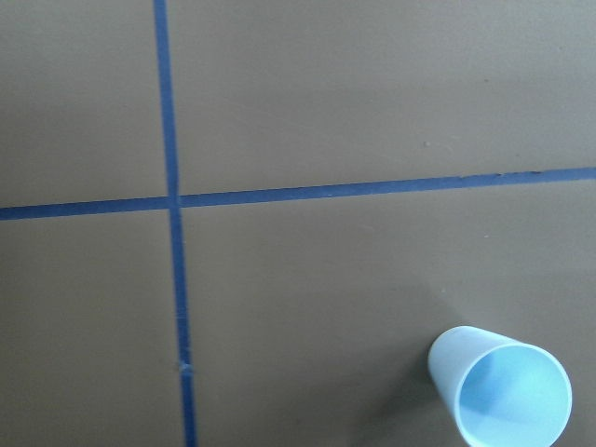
What's the range from the camera to pixel x=299, y=275?
35.4 centimeters

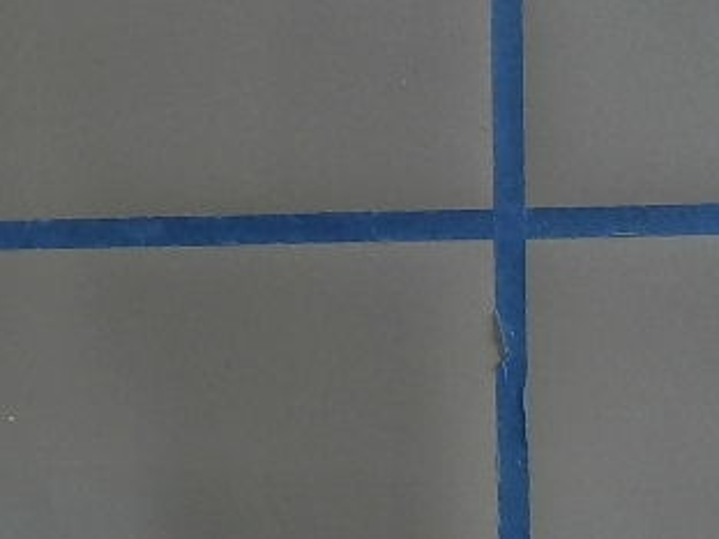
What's the range from the camera to pixel x=604, y=49?
33.6 centimeters

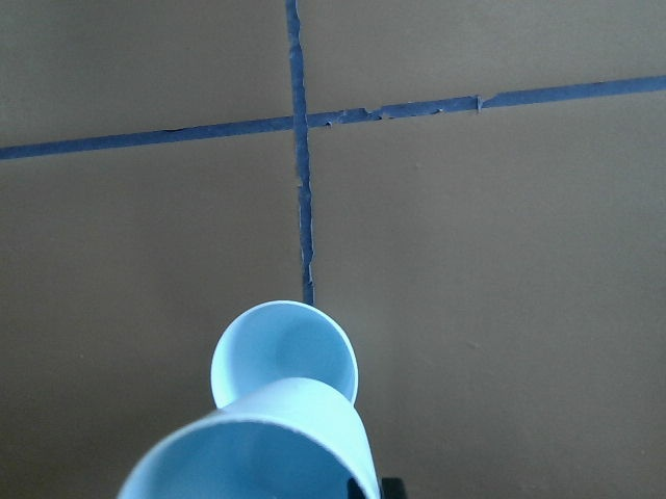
What's the range from the camera to pixel x=629, y=165?
31.5 centimeters

